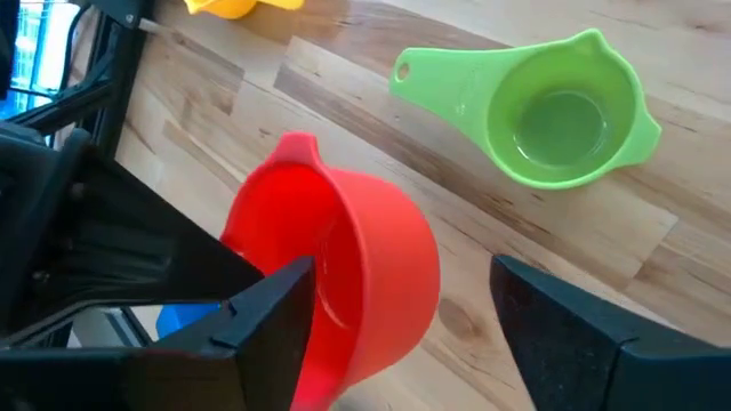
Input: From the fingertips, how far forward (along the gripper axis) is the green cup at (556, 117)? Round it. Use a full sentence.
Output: Moving straight along its axis, the tool tip reaches the level of the green cup at (556, 117) after 10cm.
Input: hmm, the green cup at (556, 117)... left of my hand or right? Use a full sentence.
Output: With the gripper as reference, the green cup at (556, 117) sits to the right.
